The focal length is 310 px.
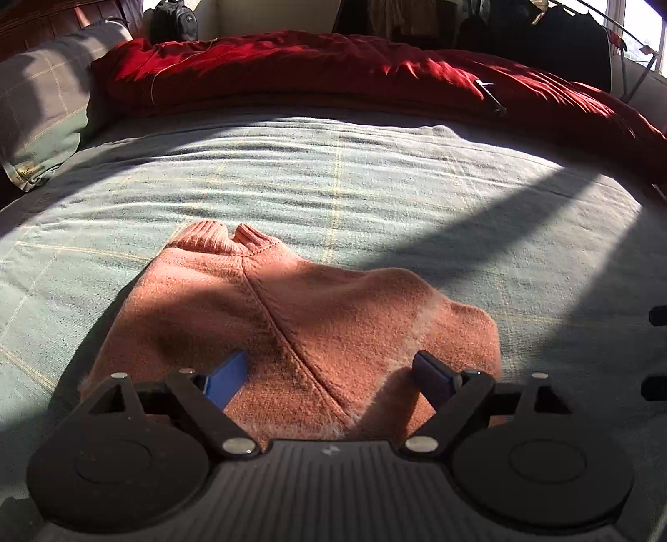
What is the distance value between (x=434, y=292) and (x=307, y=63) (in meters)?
0.604

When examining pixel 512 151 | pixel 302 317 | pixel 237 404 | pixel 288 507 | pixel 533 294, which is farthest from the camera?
pixel 512 151

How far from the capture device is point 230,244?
0.760ft

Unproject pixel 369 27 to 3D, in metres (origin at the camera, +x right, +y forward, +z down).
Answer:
(0.202, 1.191, -1.308)

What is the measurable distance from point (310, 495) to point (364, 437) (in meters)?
0.085

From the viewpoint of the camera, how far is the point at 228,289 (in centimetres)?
18.6

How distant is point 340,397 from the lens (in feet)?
0.444

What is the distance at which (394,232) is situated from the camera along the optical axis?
11.82 inches

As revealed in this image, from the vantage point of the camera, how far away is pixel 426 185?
0.368m

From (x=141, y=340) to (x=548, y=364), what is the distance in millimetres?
289

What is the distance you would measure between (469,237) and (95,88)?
0.945 metres

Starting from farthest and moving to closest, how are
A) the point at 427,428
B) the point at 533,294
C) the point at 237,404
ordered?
the point at 533,294, the point at 237,404, the point at 427,428

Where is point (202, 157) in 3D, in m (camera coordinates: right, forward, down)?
(-0.192, 0.416, -0.187)

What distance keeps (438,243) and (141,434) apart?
289mm

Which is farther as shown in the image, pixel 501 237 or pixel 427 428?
pixel 501 237

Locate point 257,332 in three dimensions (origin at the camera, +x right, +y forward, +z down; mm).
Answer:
(-39, 162, 27)

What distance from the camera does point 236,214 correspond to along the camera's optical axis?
0.317 metres

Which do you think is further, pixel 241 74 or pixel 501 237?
pixel 241 74

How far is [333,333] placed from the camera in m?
0.166

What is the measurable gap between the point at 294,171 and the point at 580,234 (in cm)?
39.8

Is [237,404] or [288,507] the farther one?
[237,404]

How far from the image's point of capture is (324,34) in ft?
2.383

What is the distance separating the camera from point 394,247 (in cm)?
28.5
